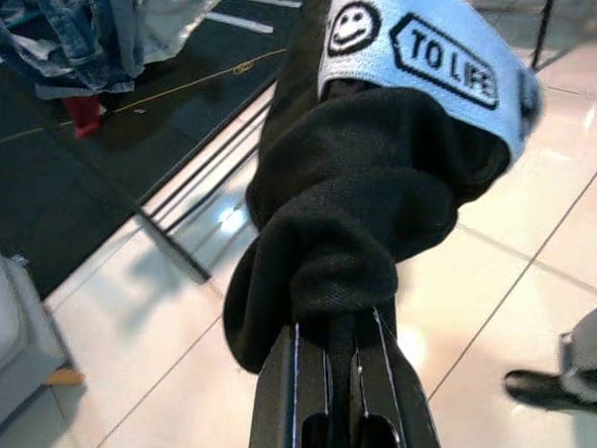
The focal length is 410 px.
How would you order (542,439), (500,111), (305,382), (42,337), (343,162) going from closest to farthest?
(305,382), (343,162), (500,111), (542,439), (42,337)

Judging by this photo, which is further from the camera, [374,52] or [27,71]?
[27,71]

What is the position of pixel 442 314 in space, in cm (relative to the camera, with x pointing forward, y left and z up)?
(91.4, -33.0, -20.8)

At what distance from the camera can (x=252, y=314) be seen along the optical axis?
95 mm

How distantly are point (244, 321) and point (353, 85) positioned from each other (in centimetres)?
6.9

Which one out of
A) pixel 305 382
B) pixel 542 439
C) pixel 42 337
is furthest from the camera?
pixel 42 337

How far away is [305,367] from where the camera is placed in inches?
2.95

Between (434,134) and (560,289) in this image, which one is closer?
(434,134)

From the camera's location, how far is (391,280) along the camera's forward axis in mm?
87

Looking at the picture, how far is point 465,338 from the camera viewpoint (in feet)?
2.85

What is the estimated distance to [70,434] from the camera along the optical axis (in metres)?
1.00

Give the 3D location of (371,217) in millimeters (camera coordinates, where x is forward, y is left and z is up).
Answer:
(88, -16, 1)

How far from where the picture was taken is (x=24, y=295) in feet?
3.58

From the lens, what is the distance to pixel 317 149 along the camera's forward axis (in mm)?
100

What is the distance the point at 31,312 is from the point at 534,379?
120.0 centimetres

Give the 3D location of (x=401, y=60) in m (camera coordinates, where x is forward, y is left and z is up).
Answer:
(0.113, -0.029, 0.046)

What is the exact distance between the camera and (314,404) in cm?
6.8

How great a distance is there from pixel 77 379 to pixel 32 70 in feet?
2.56

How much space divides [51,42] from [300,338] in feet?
3.17

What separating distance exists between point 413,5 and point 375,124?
44 mm

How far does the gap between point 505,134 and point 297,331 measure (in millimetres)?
103

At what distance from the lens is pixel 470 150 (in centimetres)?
13.0

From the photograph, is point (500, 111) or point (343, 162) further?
point (500, 111)
